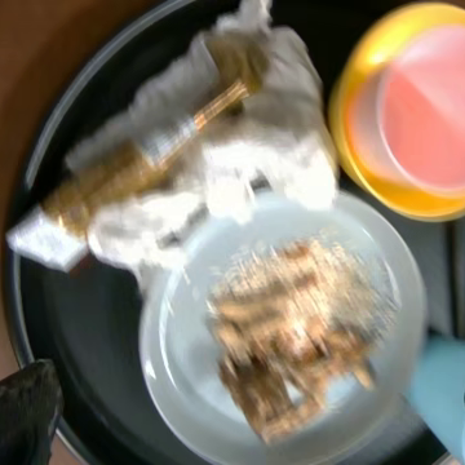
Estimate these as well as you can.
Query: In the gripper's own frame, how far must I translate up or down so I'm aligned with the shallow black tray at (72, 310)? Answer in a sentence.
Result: Move the gripper 7.6cm down.
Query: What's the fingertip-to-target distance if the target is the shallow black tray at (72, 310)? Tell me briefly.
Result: About 18.8cm from the shallow black tray.
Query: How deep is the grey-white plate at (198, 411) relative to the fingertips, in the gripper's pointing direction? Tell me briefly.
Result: 11.9cm along the approach axis.
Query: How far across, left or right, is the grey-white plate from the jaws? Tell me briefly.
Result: 4.4cm to the left, more or less.
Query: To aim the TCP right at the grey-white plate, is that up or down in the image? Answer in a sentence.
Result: Shift down, then it points at the grey-white plate.
